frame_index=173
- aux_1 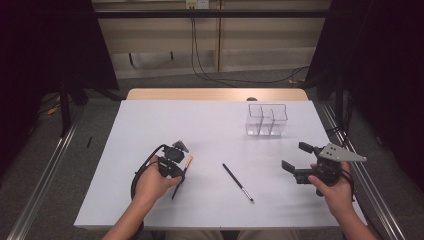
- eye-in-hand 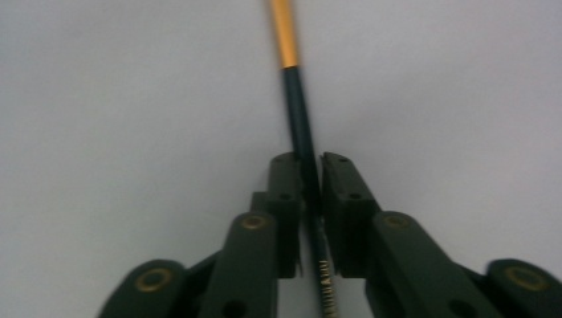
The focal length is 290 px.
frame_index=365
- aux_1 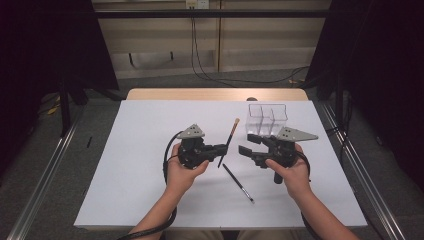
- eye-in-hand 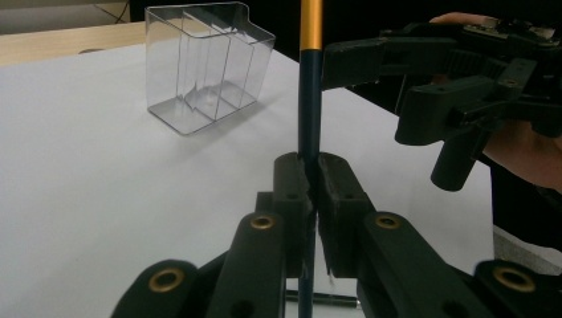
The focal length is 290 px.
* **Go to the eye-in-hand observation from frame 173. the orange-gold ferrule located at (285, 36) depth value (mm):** 103
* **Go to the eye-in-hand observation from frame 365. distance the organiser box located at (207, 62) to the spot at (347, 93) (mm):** 280
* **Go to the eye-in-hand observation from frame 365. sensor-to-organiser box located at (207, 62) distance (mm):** 248
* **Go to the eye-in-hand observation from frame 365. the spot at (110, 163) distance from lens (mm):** 233
